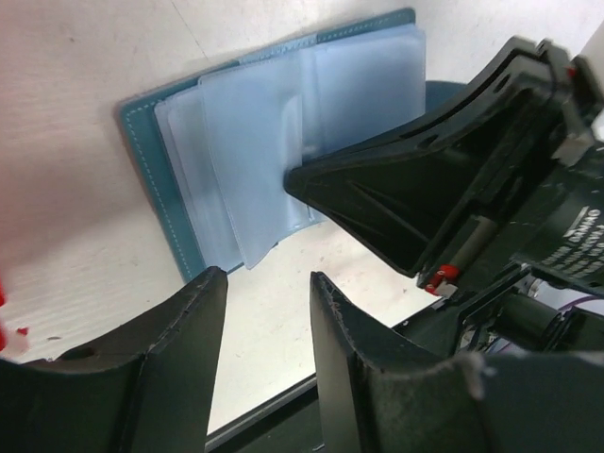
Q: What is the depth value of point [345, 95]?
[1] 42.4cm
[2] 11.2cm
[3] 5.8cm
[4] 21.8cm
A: [4] 21.8cm
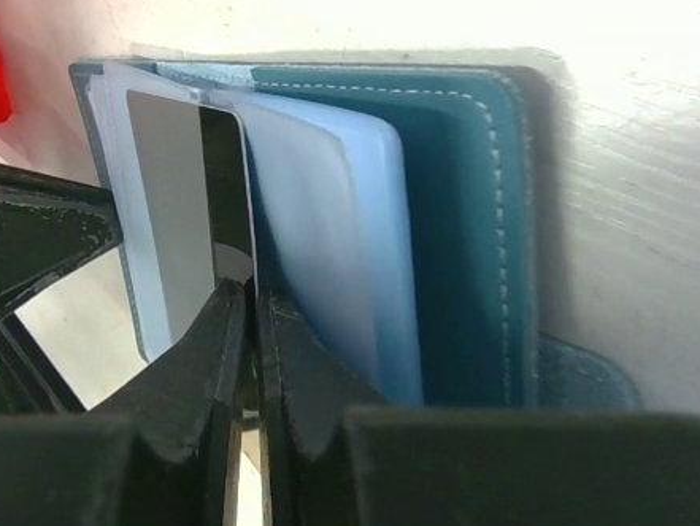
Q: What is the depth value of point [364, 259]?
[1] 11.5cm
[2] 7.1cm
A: [1] 11.5cm
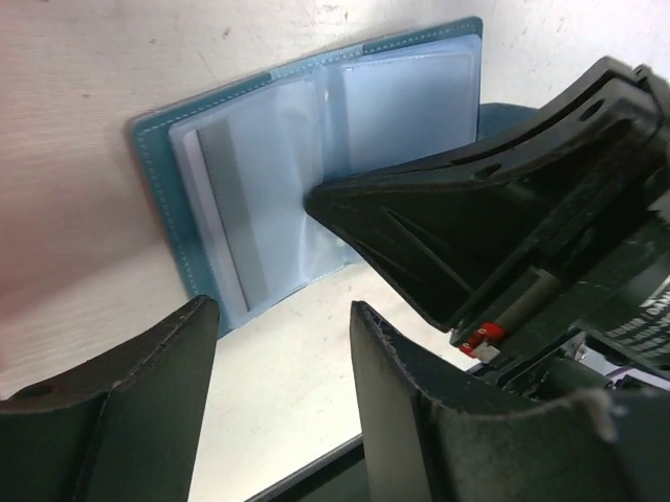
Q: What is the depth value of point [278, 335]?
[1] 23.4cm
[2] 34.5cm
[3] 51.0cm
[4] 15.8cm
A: [1] 23.4cm
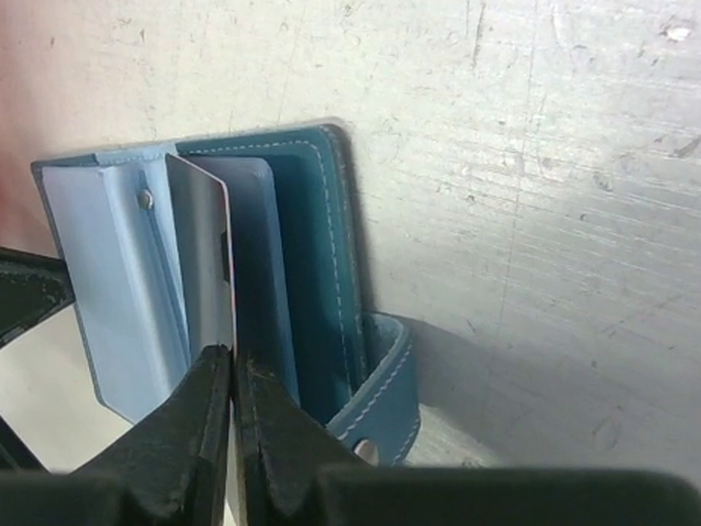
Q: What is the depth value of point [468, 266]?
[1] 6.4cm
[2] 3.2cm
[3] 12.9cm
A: [3] 12.9cm
